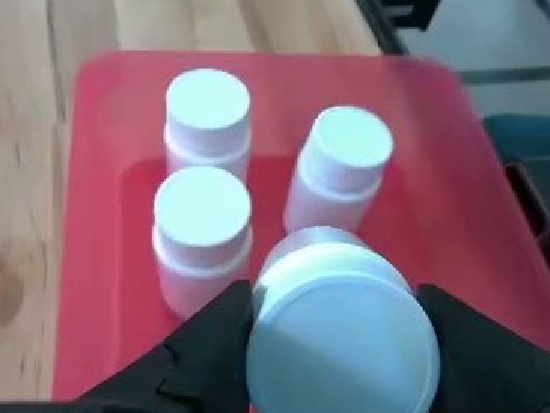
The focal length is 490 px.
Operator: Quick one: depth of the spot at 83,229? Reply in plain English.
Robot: Looking through the camera, the spot at 83,229 is about 22.4 cm away.
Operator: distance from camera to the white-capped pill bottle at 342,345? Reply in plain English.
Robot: From where the picture was taken, the white-capped pill bottle at 342,345 is about 8.6 cm away.
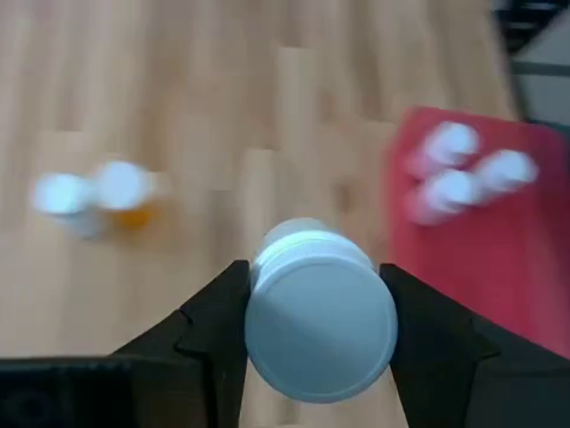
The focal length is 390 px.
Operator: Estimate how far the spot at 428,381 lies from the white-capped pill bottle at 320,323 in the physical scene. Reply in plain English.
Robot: The vector from the white-capped pill bottle at 320,323 to the spot at 428,381 has a length of 2.5 cm.
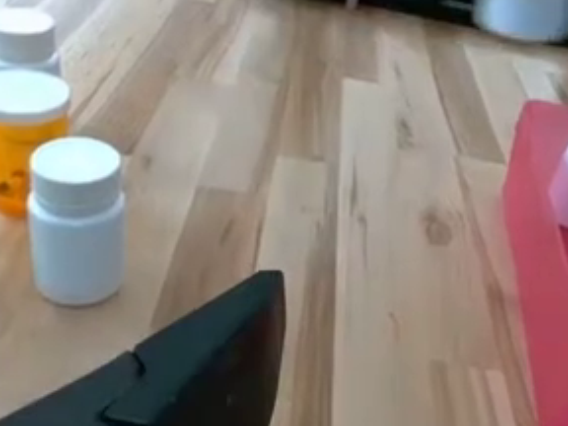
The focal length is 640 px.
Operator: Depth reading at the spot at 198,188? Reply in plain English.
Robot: Looking through the camera, the spot at 198,188 is about 40.6 cm away.
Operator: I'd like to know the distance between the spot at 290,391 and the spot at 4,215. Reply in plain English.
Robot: Straight-line distance, the spot at 290,391 to the spot at 4,215: 18.3 cm.
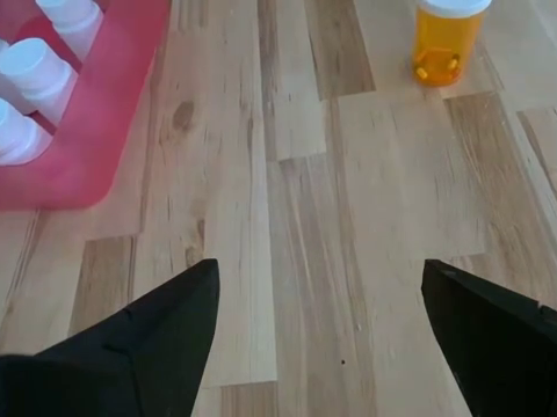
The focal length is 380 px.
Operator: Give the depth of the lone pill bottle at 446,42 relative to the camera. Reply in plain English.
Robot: The estimated depth of the lone pill bottle at 446,42 from the camera is 24.1 cm.
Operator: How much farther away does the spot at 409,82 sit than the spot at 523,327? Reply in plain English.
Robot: Seen from the camera, the spot at 409,82 lies further off than the spot at 523,327 by about 21.6 cm.
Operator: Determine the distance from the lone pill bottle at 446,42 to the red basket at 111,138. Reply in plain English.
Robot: The segment joining the lone pill bottle at 446,42 and the red basket at 111,138 has a length of 24.6 cm.
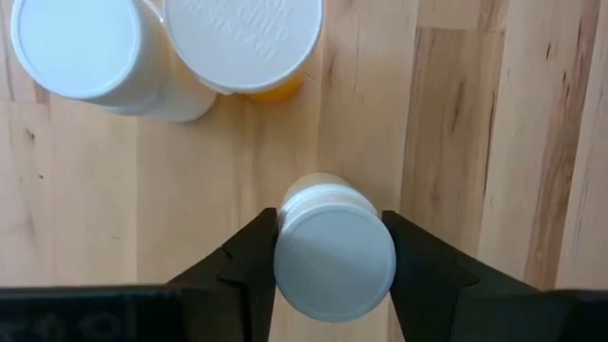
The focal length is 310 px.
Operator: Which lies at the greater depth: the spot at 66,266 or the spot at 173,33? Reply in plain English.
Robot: Of the spot at 66,266 and the spot at 173,33, the more remote from the camera is the spot at 66,266.
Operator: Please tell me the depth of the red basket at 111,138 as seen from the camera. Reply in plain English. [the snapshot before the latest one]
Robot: The red basket at 111,138 is at a depth of 28.8 cm.
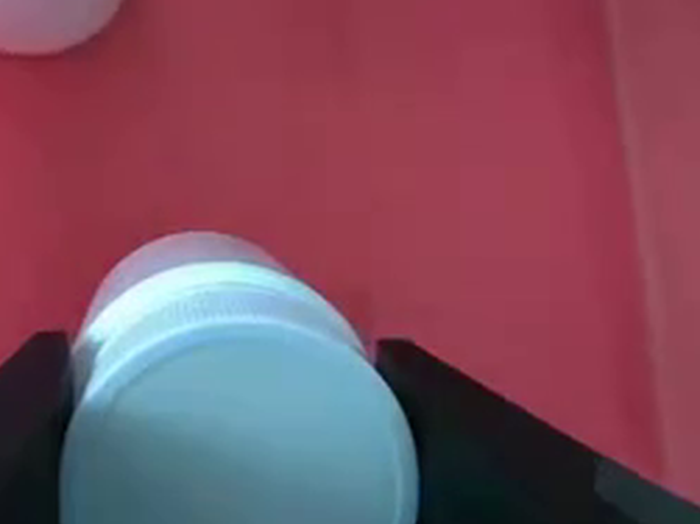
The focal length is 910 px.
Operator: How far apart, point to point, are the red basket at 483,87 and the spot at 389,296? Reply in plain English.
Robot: The vector from the red basket at 483,87 to the spot at 389,296 has a length of 5.2 cm.
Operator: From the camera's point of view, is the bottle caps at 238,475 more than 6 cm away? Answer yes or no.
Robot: yes
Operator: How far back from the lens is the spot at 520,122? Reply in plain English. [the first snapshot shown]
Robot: Looking through the camera, the spot at 520,122 is about 46.9 cm away.
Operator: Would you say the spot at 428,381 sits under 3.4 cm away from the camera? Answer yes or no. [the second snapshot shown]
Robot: no
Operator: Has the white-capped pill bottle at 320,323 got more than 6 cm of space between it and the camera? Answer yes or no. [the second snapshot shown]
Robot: yes
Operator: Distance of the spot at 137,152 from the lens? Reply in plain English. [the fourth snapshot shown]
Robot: The spot at 137,152 lies at roughly 30.0 cm from the camera.
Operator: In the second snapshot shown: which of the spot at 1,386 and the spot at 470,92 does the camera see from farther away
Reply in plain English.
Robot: Of the spot at 1,386 and the spot at 470,92, the camera is farther from the spot at 470,92.
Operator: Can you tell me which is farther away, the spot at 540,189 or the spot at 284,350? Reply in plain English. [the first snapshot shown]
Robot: Measured from the camera, the farther of the spot at 540,189 and the spot at 284,350 is the spot at 540,189.
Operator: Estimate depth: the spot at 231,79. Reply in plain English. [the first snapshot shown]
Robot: The range from the camera to the spot at 231,79 is 23.2 cm.
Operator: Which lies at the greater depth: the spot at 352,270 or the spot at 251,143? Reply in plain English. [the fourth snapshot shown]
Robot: Of the pair the spot at 352,270 and the spot at 251,143, the one farther out is the spot at 251,143.
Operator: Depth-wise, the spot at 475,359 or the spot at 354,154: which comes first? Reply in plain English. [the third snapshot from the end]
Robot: Comparing how far the spot at 475,359 and the spot at 354,154 are from the camera, the nearer is the spot at 475,359.
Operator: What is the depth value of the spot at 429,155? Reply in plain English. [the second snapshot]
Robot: Along the camera's viewing axis, the spot at 429,155 is 42.2 cm out.
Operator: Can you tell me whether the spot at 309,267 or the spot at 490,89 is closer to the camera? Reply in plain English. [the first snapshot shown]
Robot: Between the spot at 309,267 and the spot at 490,89, the one that comes first in depth is the spot at 309,267.
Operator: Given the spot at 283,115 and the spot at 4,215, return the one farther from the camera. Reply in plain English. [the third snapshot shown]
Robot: Between the spot at 283,115 and the spot at 4,215, the more distant from the lens is the spot at 283,115.
